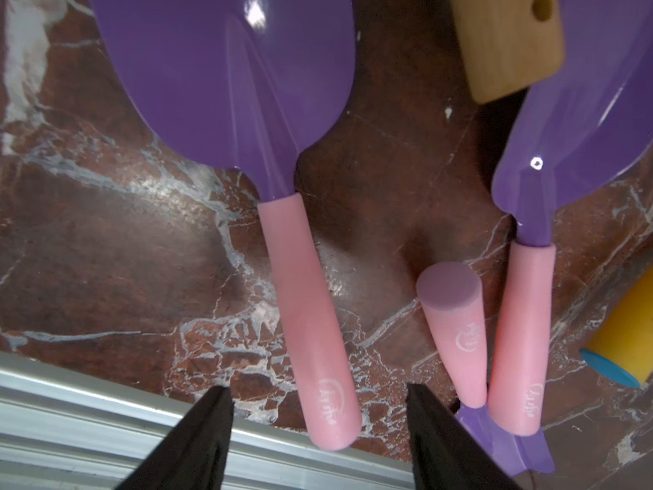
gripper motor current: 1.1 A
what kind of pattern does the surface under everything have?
it's a dark reddish-brown marble look with pale, branching veins.

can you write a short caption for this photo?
toy garden tools with purple blades and pink handles lie on a marbled surface below a robot gripper.

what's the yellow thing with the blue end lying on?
it's lying on the marbled brown surface.

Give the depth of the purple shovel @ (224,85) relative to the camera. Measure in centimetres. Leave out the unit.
8.6

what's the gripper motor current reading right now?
the gripper motor current is 1.1 A.

